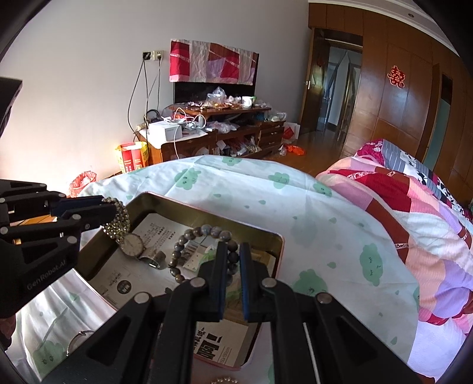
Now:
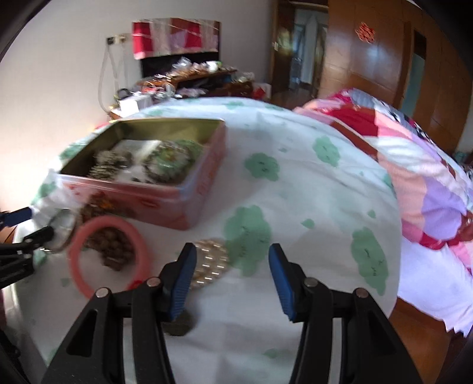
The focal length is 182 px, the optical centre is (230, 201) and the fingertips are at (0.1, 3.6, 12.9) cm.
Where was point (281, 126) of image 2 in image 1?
[330, 223]
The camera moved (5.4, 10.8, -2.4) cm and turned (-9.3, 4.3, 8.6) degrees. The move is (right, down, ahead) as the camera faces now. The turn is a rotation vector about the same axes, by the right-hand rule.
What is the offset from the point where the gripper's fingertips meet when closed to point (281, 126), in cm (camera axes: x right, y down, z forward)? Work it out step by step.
Same point in image 1: (330, 223)
Lens distortion: too large to triangulate
Estimated depth: about 30.7 cm
Right of the camera: about 9.3 cm
Down from the camera: about -13.8 cm
From the fingertips = (right, down, depth) - fingertips = (9.3, -13.8, 30.7) - (0.1, 3.6, 12.9) = (9.2, -17.4, 17.8) cm
Between the fingers? no
